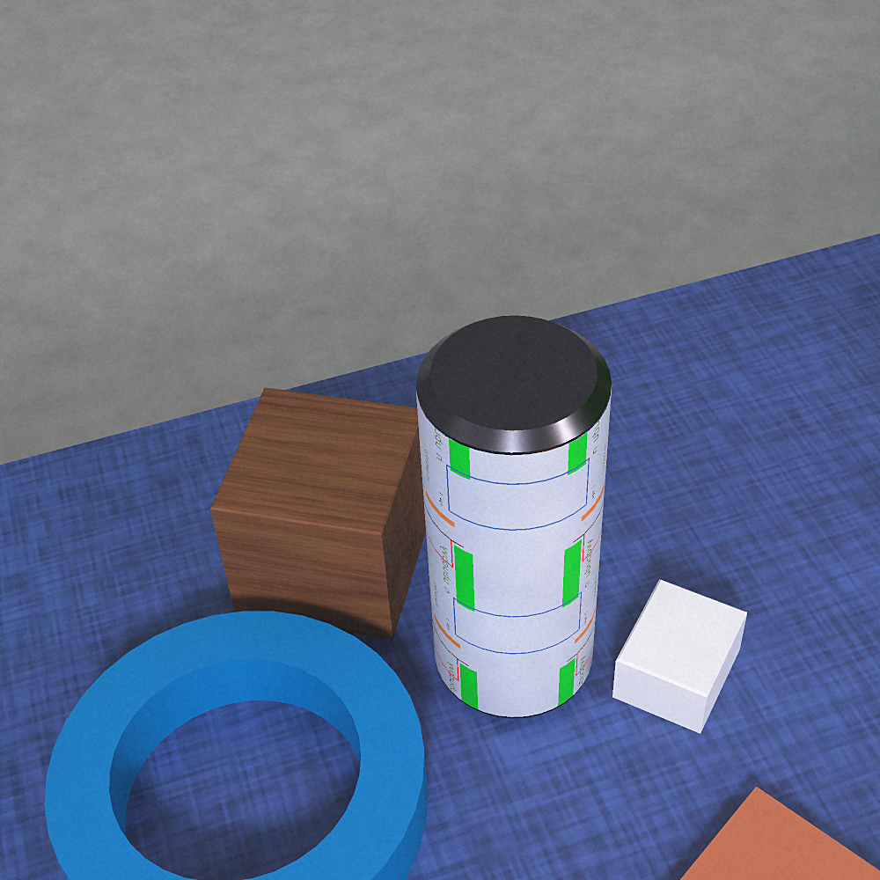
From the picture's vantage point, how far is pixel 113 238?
2.14 meters

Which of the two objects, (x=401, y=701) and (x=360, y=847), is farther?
(x=401, y=701)

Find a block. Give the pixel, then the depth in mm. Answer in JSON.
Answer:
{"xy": [678, 655], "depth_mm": 443}

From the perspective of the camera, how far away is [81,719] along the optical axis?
0.43 metres

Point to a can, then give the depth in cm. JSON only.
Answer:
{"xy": [513, 509], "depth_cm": 37.5}

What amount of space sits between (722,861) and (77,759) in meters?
0.20

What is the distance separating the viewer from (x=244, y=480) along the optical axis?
1.492ft

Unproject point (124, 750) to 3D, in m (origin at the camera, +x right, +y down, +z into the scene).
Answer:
(-0.098, 0.097, 0.433)

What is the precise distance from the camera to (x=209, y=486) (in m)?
0.53

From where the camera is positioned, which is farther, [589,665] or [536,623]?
[589,665]

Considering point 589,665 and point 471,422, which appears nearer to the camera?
point 471,422

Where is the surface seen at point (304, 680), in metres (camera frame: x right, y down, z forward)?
(-0.044, 0.077, 0.447)

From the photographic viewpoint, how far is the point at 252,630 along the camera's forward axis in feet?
1.49

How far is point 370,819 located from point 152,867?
0.06 m

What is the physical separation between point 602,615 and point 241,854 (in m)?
0.15

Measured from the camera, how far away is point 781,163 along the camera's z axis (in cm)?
220.8

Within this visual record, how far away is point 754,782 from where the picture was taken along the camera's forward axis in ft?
1.43

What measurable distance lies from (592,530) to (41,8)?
252.4cm

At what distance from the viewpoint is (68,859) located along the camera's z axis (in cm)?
40.1
